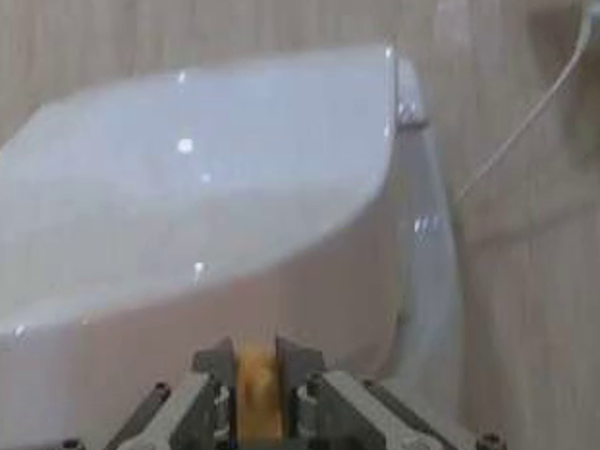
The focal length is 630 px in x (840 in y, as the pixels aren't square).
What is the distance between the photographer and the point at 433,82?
81.5 centimetres

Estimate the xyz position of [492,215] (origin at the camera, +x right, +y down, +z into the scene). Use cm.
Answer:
(24.4, -1.0, 82.4)

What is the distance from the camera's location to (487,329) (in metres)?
0.835

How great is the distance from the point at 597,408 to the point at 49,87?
801mm

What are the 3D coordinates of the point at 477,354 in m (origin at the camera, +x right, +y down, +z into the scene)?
(0.227, 0.124, 0.835)

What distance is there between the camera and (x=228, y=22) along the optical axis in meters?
0.848

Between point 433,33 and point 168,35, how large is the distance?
357 mm

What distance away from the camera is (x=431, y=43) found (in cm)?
81.2

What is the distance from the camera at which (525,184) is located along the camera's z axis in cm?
81.5

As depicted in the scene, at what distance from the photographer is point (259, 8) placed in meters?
0.841

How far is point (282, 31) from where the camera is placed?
2.752 ft

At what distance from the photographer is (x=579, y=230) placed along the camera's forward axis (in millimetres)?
804

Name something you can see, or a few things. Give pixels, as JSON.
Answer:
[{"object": "yellow tag", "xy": [257, 385]}]
